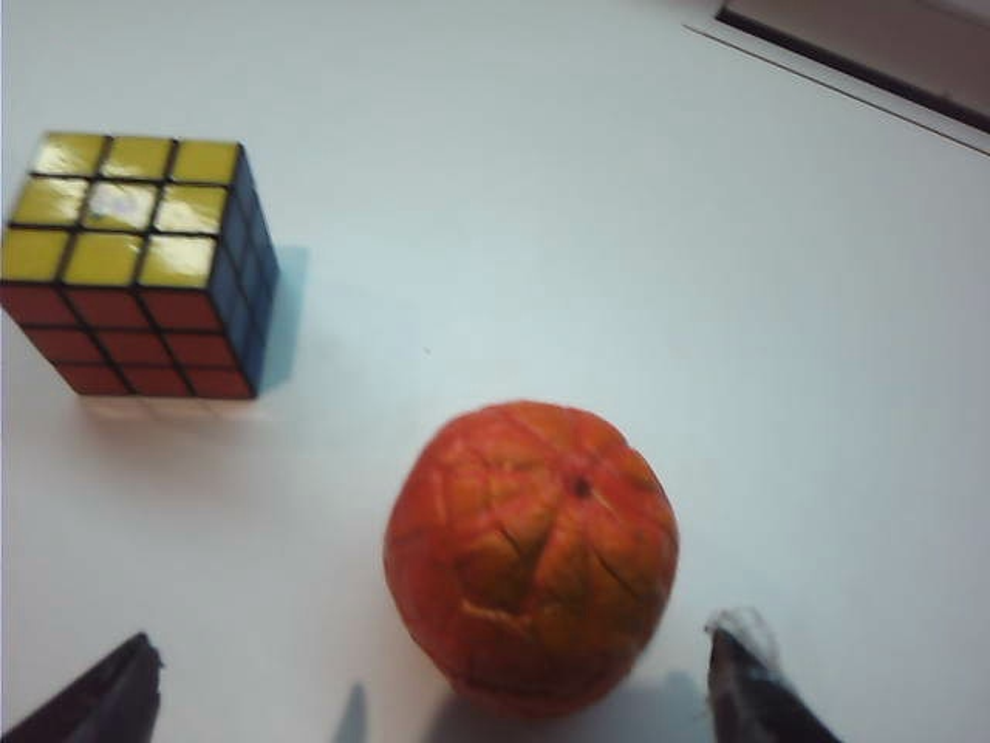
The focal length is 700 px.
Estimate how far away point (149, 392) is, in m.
0.226
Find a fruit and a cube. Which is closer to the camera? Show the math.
Fruit: pixel (531, 537), depth ≈ 14.5 cm
Cube: pixel (139, 267), depth ≈ 18.6 cm
Depths: 14.5 < 18.6
Closer to the camera: fruit
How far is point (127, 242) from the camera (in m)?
0.190
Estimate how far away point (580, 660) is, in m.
0.147
